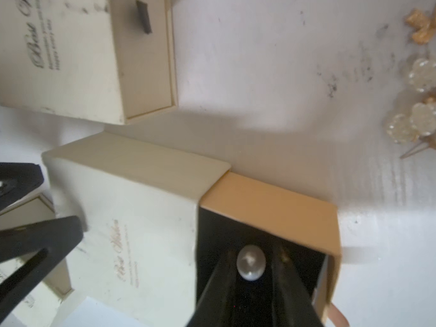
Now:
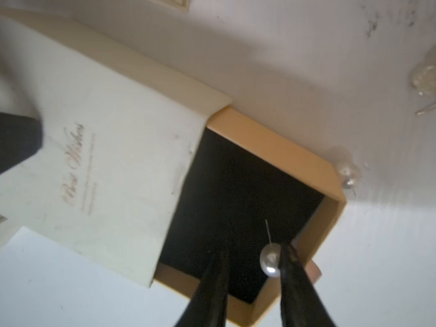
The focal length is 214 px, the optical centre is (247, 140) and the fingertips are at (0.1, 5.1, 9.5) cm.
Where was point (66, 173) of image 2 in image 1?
[115, 257]
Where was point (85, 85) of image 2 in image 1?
[110, 191]
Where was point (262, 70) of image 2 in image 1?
[247, 134]
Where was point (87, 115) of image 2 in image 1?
[118, 212]
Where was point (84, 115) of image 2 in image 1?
[116, 213]
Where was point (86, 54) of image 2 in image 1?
[106, 170]
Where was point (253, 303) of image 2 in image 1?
out of view
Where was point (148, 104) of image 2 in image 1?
[152, 199]
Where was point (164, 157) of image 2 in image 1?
[175, 237]
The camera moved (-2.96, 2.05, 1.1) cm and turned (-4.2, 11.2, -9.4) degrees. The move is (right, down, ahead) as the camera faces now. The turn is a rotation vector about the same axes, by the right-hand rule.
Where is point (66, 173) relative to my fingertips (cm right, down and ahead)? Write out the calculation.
Same point in image 1: (115, 257)
Lens distortion: small, but non-square pixels can throw off triangulation
Depth by eye ≈ 9.5 cm
Right of the camera = (x - centre x) · depth / focal length = (66 - 247) · 9.5 / 214 = -8.0 cm
Down from the camera = (y - centre y) · depth / focal length = (173 - 140) · 9.5 / 214 = 1.5 cm
From the fingertips = (right, down, depth) - fingertips = (-8.0, 1.5, 9.5) - (0.1, 5.1, 9.5) = (-8.1, -3.6, 0.0) cm
If I closed now, would that point be between the fingertips? no
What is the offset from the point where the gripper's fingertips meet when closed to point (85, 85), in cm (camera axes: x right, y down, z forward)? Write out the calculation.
Same point in image 1: (110, 191)
Lens distortion: small, but non-square pixels can throw off triangulation
Depth by eye ≈ 8.0 cm
Right of the camera ≈ -6.1 cm
Down from the camera ≈ -1.9 cm
From the fingertips = (right, down, depth) - fingertips = (-6.1, -1.9, 8.0) - (0.1, 5.1, 9.5) = (-6.2, -7.0, -1.5) cm
If I closed now, would that point be between the fingertips? no
